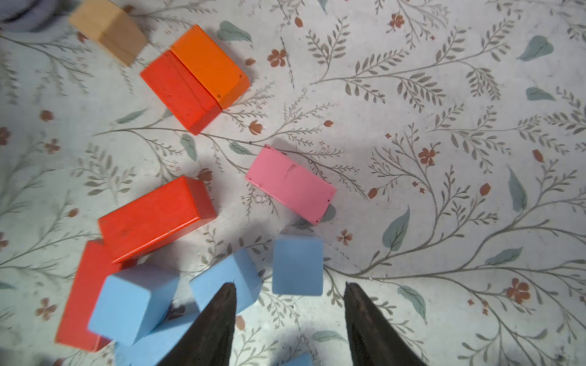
The estimated length of the pink brick is 6.0cm.
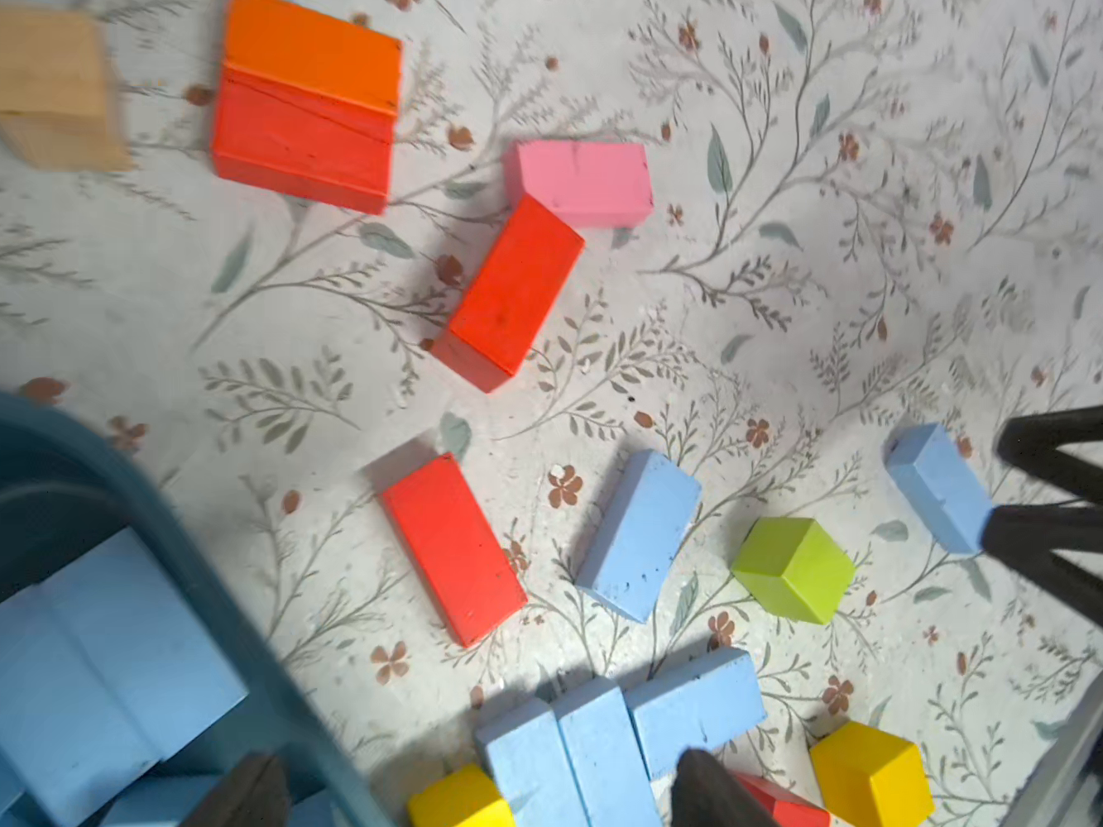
The estimated length of the red block @ (432,505) is 5.8cm.
